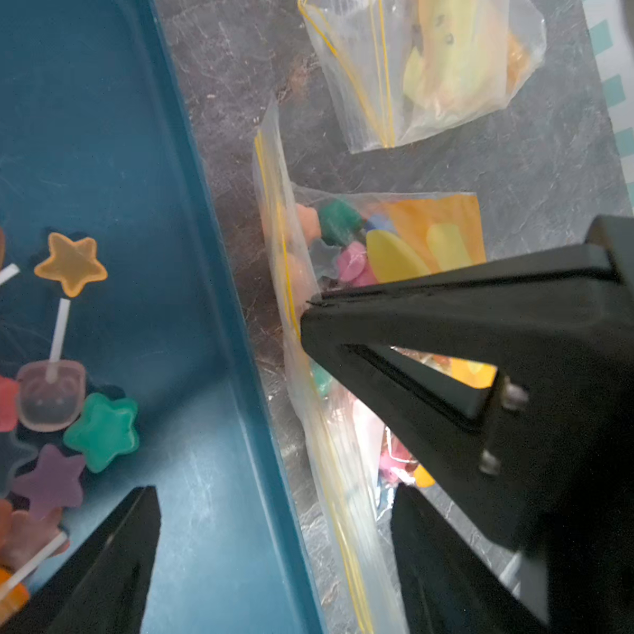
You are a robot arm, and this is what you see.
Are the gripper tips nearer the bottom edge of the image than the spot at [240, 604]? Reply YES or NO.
NO

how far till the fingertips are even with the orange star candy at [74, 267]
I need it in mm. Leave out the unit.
69

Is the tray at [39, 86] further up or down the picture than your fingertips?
up

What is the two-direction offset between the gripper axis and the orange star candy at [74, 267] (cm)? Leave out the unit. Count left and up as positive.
+7.7, +3.8

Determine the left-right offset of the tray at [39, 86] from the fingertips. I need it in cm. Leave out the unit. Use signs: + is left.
+9.3

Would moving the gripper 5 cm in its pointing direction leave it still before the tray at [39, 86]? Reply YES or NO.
YES

